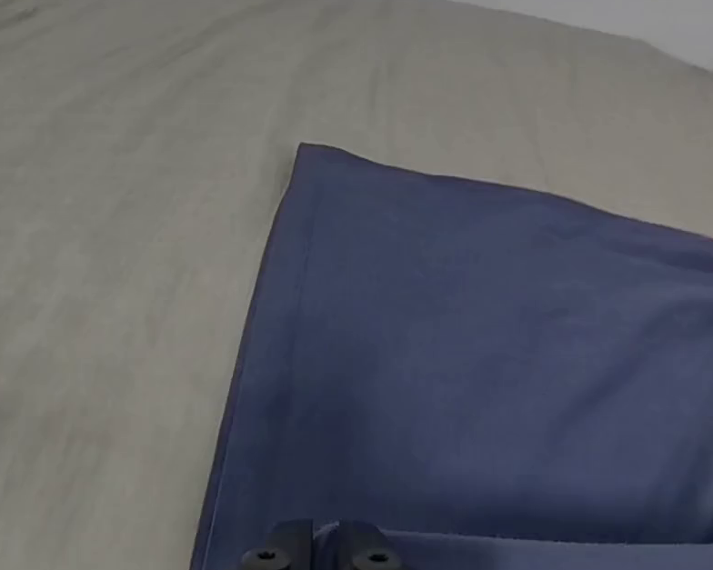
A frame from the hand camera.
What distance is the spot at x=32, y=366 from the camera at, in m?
0.203

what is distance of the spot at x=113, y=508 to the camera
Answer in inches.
6.7

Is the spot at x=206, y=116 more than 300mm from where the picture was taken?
Yep.

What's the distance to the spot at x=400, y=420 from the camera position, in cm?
21.5

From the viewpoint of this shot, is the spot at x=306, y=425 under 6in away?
Nope.

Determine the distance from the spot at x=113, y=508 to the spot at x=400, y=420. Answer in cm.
12.3

